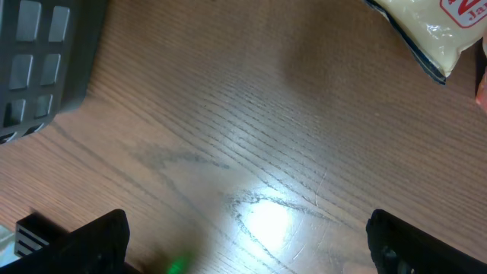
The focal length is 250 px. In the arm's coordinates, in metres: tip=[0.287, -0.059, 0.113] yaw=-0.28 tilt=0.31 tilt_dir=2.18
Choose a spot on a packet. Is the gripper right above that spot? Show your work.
Packet: at (440, 26)
Going straight down, the gripper lands at: (279, 139)
Offset right in the image ~ 0.088 m
Offset up in the image ~ 0.081 m
Image right, in the arm's axes = (cos(yaw), sin(yaw)) = (cos(-0.28), sin(-0.28)) = (0.961, -0.276)
Image up, in the arm's axes = (-sin(yaw), cos(yaw)) = (0.276, 0.961)
Move = offset right * image right + offset up * image up = 0.088 * (0.961, -0.276) + 0.081 * (0.276, 0.961) = (0.107, 0.054) m
Goal = tip + move = (0.287, -0.059) + (0.107, 0.054) = (0.394, -0.005) m
Distance to move = sqrt(0.107**2 + 0.054**2) = 0.120 m
Lined up (within 0.02 m)? 0.120 >= 0.02, so no
